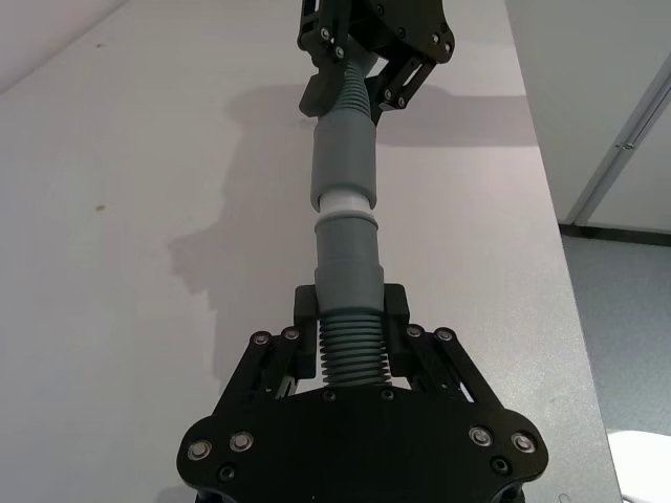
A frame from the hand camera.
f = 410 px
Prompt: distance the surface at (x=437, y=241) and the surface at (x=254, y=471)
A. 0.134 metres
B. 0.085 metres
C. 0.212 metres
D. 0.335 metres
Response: C

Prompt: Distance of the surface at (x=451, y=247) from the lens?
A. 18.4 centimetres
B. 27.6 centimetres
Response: B

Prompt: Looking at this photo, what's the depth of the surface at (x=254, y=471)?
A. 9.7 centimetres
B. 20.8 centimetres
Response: A

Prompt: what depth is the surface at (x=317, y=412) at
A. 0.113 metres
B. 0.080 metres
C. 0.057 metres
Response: A

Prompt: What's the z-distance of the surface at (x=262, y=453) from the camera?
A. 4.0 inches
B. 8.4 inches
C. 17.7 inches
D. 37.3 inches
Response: A

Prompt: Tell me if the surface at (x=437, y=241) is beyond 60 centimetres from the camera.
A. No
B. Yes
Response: A

